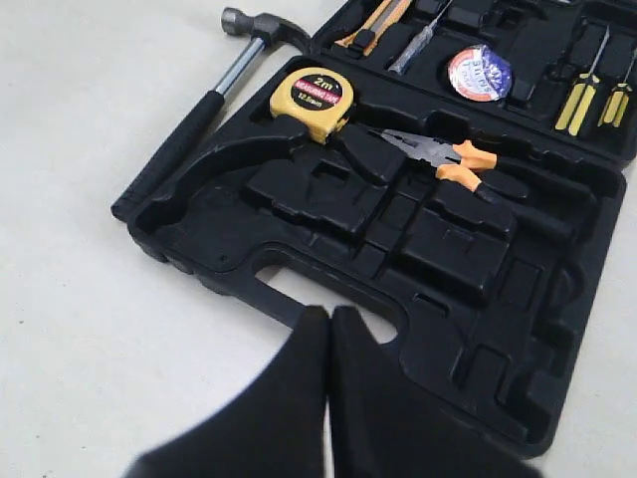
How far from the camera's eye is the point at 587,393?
0.916 feet

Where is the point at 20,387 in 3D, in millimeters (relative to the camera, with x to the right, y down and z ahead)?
(-169, 95, 281)

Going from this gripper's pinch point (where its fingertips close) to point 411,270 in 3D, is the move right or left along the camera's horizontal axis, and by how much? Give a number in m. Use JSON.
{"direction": "right", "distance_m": 0.056}

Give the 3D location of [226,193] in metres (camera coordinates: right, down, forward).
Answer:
(-0.066, -0.019, 0.354)

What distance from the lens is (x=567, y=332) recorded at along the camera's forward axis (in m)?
0.272

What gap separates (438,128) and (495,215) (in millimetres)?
91

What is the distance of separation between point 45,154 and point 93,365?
18.1 cm

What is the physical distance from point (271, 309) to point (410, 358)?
0.081m

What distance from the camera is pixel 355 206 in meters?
0.328

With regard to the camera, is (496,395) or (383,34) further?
(383,34)

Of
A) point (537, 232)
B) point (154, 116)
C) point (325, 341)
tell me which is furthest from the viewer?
point (154, 116)

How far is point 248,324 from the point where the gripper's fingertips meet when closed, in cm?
18.9

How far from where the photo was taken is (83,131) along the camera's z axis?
39.3cm

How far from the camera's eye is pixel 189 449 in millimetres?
58

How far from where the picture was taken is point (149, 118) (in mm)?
402

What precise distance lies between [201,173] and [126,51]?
17.8 centimetres

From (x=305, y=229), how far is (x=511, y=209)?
5.33 inches

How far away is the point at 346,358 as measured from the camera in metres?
0.091

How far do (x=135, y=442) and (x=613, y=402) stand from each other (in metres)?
0.263

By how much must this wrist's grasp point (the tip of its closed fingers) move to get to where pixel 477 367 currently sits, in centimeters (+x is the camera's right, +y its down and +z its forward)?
(8.6, 4.8, 15.3)

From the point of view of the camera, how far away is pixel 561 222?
31.9 cm

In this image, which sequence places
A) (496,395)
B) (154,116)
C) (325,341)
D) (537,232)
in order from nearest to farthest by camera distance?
1. (325,341)
2. (496,395)
3. (537,232)
4. (154,116)

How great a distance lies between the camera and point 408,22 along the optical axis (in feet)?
1.533

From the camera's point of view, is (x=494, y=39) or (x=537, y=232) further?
(x=494, y=39)

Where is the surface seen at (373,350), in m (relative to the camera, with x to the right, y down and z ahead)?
(0.011, 0.025, 0.094)

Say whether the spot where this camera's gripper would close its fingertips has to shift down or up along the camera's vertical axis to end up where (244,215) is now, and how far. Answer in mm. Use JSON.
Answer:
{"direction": "up", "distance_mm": 36}

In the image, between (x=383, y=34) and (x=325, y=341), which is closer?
(x=325, y=341)
